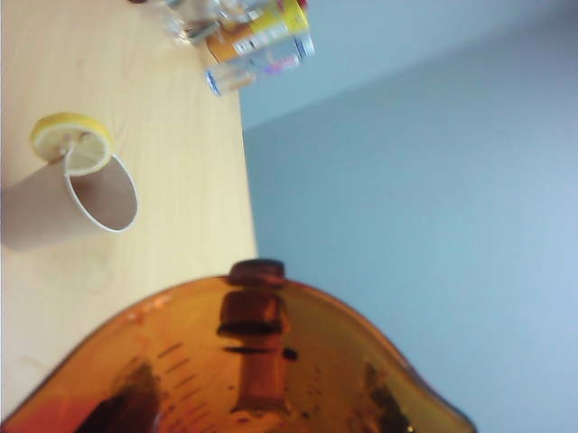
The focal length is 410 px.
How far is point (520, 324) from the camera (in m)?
1.571
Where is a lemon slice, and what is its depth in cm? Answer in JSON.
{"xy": [75, 134], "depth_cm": 30.1}
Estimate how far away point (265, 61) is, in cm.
86.9
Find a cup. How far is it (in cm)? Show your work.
Position in the image: (55, 207)
Edge pixels: (58, 161), (73, 238)
Size in the image = √((73 − 58)² + (238 − 161)²) = 78 px
Physical size ≈ 6.3 cm
Depth = focal length × physical size ÷ size in the image = 410 × 6.3 ÷ 78 = 33.1 cm
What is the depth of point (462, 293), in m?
1.699
